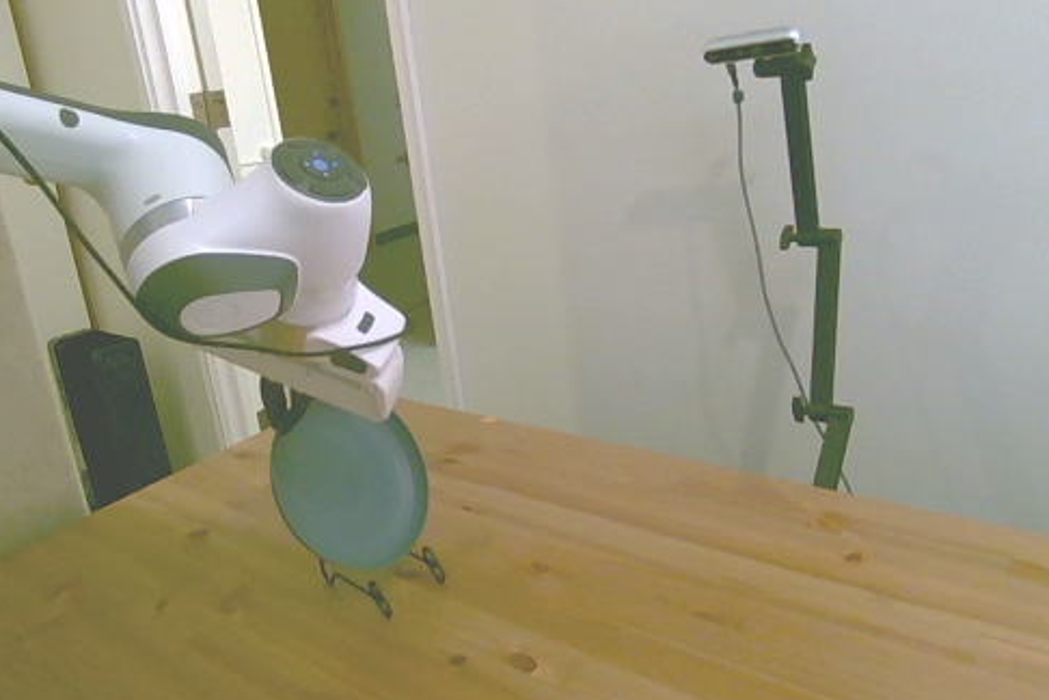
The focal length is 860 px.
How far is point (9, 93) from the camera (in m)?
0.55
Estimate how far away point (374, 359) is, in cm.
69.5
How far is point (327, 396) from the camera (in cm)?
76.3
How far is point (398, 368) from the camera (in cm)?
73.6
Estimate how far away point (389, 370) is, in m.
0.72
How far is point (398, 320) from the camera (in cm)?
72.7
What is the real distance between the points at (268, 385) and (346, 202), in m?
0.27
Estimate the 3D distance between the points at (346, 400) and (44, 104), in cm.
33.8
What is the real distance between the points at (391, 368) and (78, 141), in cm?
29.7
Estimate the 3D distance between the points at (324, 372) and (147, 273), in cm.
21.3
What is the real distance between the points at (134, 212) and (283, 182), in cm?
10.8
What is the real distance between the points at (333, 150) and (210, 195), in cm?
9.2
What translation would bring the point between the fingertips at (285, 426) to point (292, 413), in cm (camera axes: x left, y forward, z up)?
-1.5, -4.0, 1.9
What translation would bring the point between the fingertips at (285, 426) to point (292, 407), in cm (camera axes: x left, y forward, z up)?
-1.7, -4.8, 2.6
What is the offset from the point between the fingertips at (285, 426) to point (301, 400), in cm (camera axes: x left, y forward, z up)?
-2.7, -5.9, 3.3
